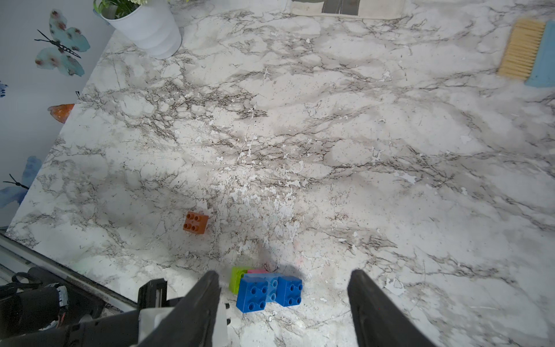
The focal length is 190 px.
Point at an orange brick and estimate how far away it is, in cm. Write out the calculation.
Position in the image: (195, 223)
Opposite edges: (185, 220), (206, 226)
Apparent span = √((206 - 185)² + (226 - 220)²) = 22 px
Actual span ≈ 3.8 cm
Depth = focal length × actual span / apparent span = 190 × 3.8 / 22 = 32.8 cm
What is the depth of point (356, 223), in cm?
31.1
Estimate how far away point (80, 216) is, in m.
0.421
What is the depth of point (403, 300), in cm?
27.3
